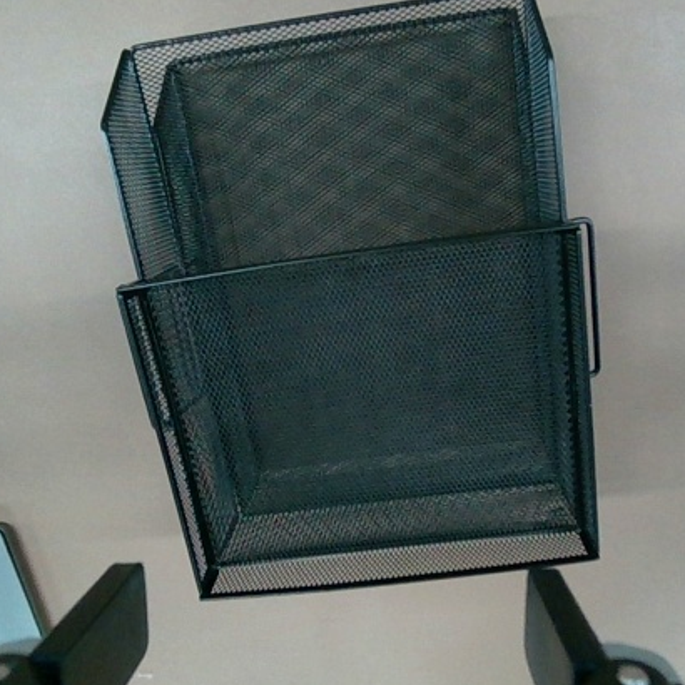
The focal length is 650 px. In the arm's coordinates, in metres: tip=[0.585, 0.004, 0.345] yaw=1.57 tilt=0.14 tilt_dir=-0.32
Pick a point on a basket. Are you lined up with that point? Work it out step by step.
Basket: at (360, 338)
Going straight down, the gripper lands at: (386, 315)
Error right in the image ≈ -0.020 m
Error up in the image ≈ -0.018 m
Image right, in the arm's axes = (cos(yaw), sin(yaw)) = (cos(1.57), sin(1.57)) = (0.001, 1.000)
Image up, in the arm's axes = (-sin(yaw), cos(yaw)) = (-1.000, 0.001)
Move = error right × image right + error up × image up = -0.020 × (0.001, 1.000) + (-0.018) × (-1.000, 0.001) = (0.018, -0.020) m
Target = tip + move = (0.585, 0.004) + (0.018, -0.020) = (0.603, -0.016) m
Distance to move = √(0.018² + (-0.020)²) = 0.027 m
Lined up (within 0.02 m)? 0.027 ≥ 0.02, so no
